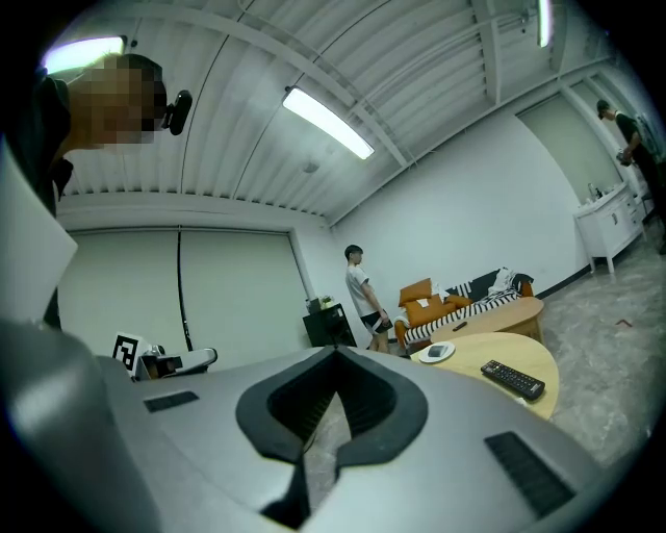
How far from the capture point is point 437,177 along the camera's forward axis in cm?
202.9

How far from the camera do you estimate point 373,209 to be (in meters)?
2.850

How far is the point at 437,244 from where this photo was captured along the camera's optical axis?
7.054ft

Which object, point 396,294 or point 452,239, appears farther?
point 396,294

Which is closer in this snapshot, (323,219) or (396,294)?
(396,294)

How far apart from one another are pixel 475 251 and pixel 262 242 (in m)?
3.194

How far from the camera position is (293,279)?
2490 mm

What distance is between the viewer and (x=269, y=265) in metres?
2.279

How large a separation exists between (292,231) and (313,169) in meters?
1.299

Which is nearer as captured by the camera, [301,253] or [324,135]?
[324,135]

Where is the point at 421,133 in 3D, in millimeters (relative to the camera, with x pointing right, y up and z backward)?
(1313, 2024, -1786)

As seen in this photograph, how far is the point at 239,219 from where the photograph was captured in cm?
196.7

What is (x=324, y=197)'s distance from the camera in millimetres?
2700

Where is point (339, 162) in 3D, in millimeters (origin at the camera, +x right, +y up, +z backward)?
(61, 1513, -2048)

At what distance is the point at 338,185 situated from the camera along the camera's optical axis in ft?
8.296

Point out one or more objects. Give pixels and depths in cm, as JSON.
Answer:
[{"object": "sofa", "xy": [475, 301], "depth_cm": 166.1}]

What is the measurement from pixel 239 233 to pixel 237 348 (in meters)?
1.602

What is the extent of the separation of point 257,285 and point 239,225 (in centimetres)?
93.7
